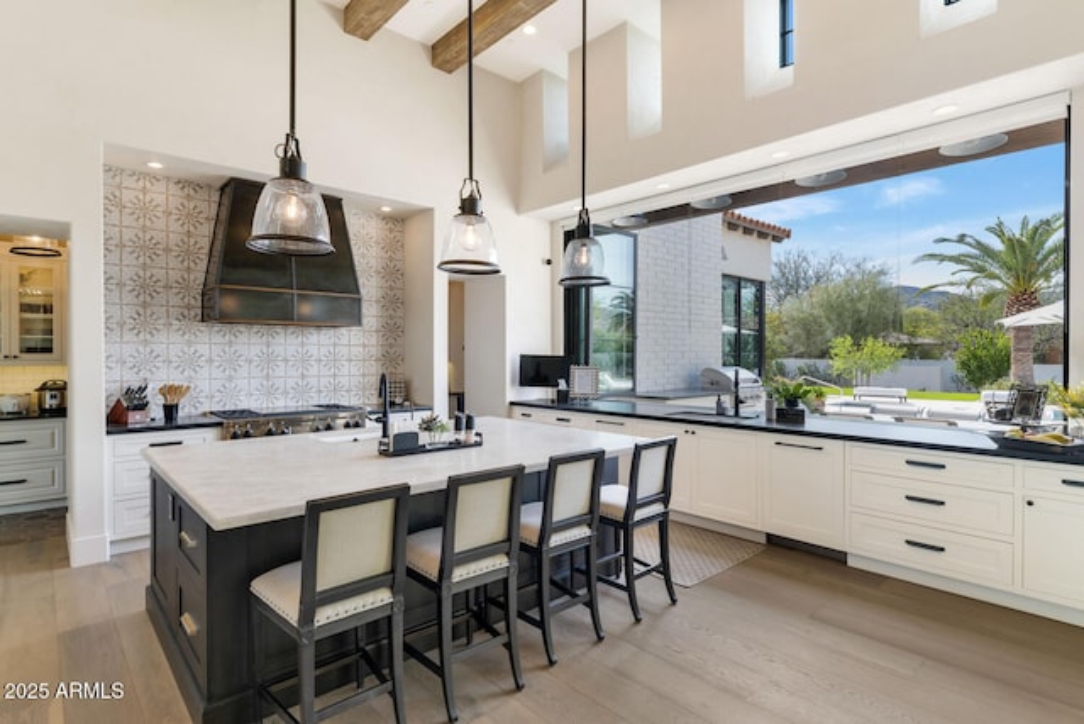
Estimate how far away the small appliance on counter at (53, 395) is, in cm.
472.7
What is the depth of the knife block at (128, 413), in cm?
407.4
